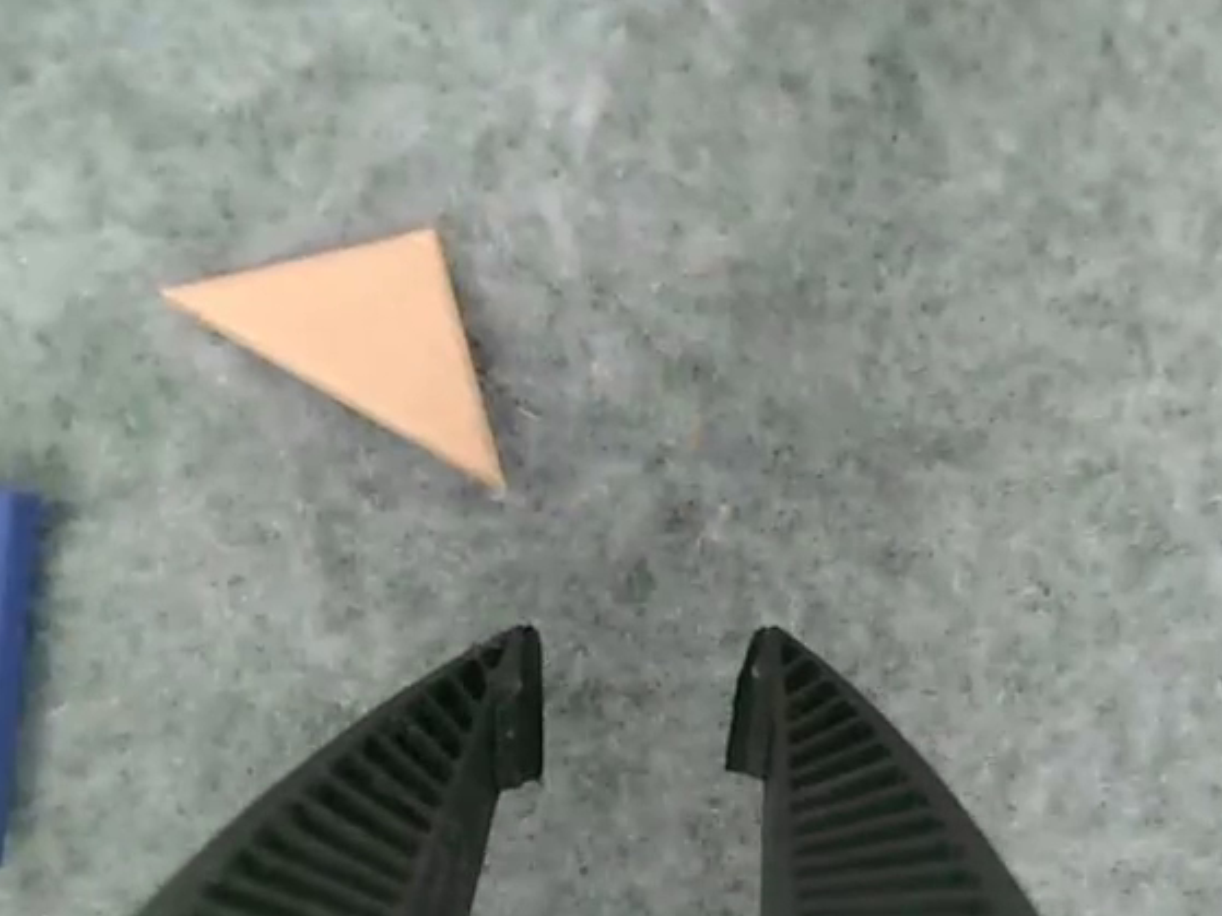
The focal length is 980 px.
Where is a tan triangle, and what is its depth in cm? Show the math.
Position in the image: (359, 322)
Endpoints: (329, 395), (423, 229)
Size in the image = sqrt((423 - 329)**2 + (395 - 229)**2) = 191 px
Real size ~ 2.4 cm
Depth = focal length * real size / size in the image = 980 * 2.4 / 191 = 12.3 cm
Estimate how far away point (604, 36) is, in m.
0.13
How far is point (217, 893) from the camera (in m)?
0.08
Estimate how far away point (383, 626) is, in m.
0.13
